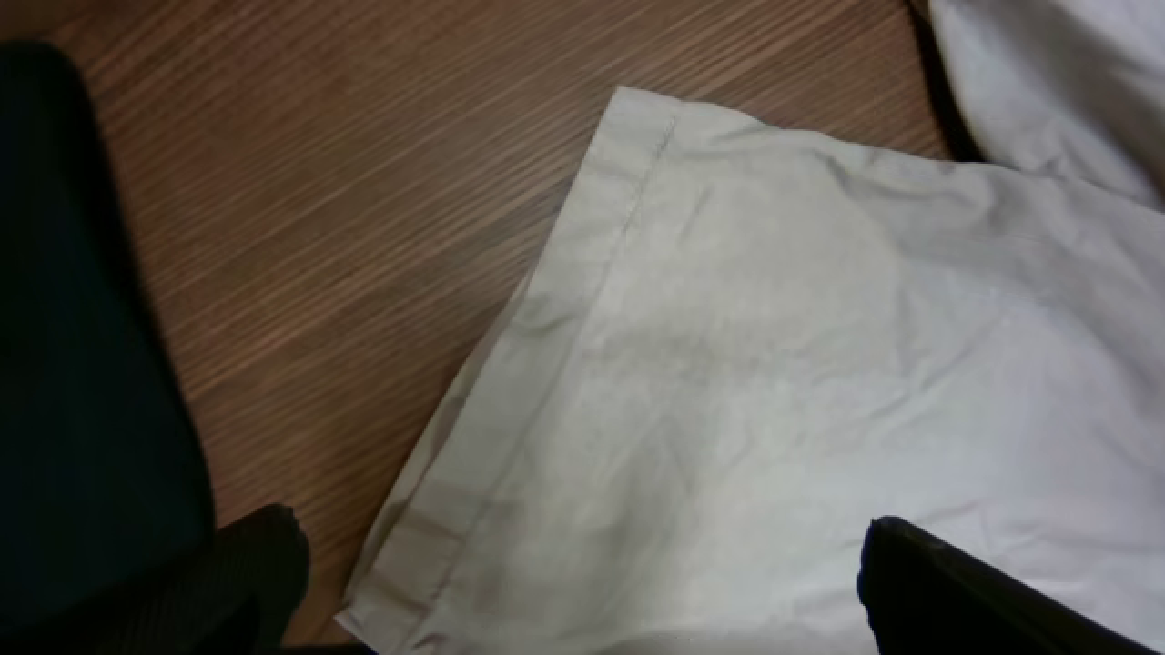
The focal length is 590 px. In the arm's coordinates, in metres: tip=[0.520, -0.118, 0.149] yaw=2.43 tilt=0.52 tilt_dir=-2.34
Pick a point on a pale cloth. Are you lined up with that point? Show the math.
Pale cloth: at (827, 337)
Going straight down, the gripper lands at: (570, 433)
Gap right in the image ≈ 0.110 m
Gap up in the image ≈ 0.041 m
Image right, in the arm's axes = (cos(yaw), sin(yaw)) = (cos(2.43), sin(2.43)) = (-0.757, 0.653)
Image up, in the arm's axes = (-sin(yaw), cos(yaw)) = (-0.653, -0.757)
Move = gap right × image right + gap up × image up = 0.110 × (-0.757, 0.653) + 0.041 × (-0.653, -0.757) = (-0.110, 0.041) m
New position = tip + move = (0.520, -0.118) + (-0.110, 0.041) = (0.410, -0.077) m
Distance to move = √((-0.110)² + 0.041²) = 0.117 m
Lined up (within 0.02 m)? 0.117 ≥ 0.02, so no
